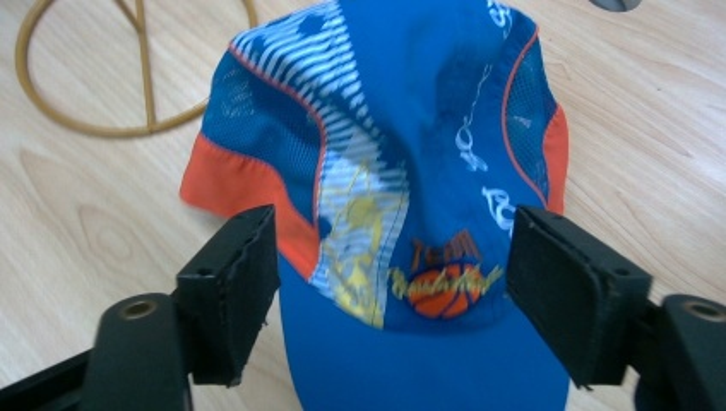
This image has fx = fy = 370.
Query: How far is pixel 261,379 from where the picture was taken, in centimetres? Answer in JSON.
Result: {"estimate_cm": 19.5}
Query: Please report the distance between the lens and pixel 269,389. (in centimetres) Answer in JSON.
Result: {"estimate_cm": 19.4}
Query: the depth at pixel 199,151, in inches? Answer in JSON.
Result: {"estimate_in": 7.2}
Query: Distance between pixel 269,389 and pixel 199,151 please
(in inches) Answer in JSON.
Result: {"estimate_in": 5.0}
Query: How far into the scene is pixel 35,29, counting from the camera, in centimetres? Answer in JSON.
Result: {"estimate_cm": 26.2}
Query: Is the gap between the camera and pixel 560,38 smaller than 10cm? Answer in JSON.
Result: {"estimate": false}
